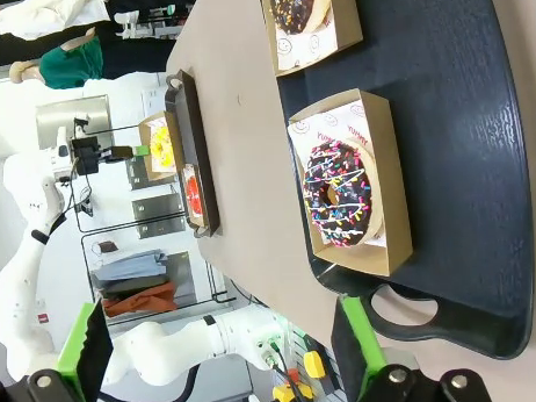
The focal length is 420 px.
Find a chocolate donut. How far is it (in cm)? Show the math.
Position in the image: (338, 191)
Edges: (337, 142), (337, 245)
Apparent size = 245 - 142 = 103 px
Physical size ~ 8.9 cm
Distance from the camera = focal length * physical size / apparent size = 420 * 8.9 / 103 = 36.3 cm
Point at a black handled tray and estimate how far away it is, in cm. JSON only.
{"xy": [431, 55], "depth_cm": 25.2}
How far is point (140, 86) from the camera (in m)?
4.564
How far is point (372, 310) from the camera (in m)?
0.344
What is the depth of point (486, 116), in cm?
21.8
